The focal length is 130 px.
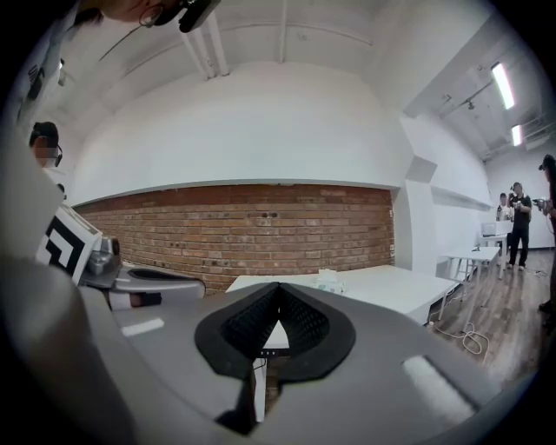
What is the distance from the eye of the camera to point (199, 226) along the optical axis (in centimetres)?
88.9

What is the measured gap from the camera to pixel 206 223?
0.89 meters

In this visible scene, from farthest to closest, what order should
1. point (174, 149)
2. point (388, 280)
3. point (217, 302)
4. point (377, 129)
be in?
point (377, 129) → point (174, 149) → point (388, 280) → point (217, 302)

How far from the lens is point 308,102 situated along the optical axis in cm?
86.5

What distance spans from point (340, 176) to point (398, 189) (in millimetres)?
579

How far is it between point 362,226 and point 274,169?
78.2 centimetres

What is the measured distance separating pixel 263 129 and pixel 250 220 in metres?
0.66

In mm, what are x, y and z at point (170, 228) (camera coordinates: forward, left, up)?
(879, 889, -65)

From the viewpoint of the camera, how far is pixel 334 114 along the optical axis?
33.94 inches

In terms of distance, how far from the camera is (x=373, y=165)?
0.83 m

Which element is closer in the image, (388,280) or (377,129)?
(388,280)

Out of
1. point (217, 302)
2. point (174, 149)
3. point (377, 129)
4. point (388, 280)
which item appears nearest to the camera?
point (217, 302)

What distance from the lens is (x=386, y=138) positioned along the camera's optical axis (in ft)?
2.81

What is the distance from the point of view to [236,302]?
6.8 centimetres

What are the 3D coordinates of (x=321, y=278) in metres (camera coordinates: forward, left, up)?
(0.578, -0.191, -0.277)

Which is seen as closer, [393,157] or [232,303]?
[232,303]

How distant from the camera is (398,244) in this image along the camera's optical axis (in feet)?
2.86

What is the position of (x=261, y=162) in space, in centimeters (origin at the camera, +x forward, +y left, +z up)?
(80.2, 12.6, 37.6)

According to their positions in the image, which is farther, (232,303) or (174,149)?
(174,149)

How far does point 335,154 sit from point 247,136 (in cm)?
63.5

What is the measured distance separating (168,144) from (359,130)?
1.57 meters

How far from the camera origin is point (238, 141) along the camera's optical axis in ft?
2.65

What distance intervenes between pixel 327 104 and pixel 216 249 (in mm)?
1470
